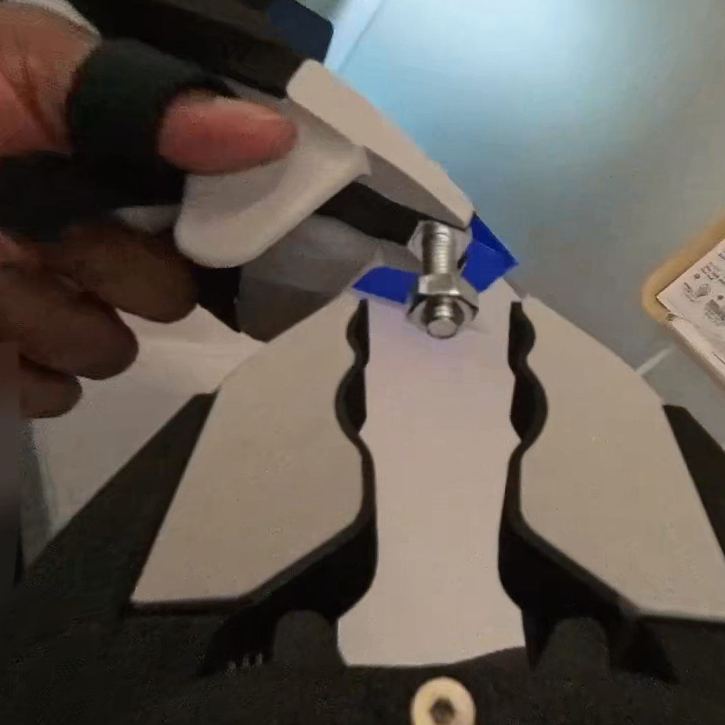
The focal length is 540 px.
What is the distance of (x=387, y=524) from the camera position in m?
0.313

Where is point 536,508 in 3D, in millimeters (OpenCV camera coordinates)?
(24, 19, 70)

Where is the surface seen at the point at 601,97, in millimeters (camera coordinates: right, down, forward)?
(414, -455, 843)

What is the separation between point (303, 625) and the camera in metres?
0.061

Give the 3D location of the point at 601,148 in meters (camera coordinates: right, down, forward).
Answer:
(0.408, -0.361, 0.835)

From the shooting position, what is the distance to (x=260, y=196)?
0.135m

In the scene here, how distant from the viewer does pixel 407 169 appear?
13.5 centimetres

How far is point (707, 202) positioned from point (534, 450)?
82.7 centimetres

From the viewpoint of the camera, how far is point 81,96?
0.130 meters

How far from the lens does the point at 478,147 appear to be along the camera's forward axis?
101.9cm

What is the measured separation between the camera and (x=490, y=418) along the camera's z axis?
0.491 m

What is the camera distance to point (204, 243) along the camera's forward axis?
0.436 ft

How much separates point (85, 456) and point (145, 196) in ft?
0.448

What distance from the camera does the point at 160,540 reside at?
2.86 inches
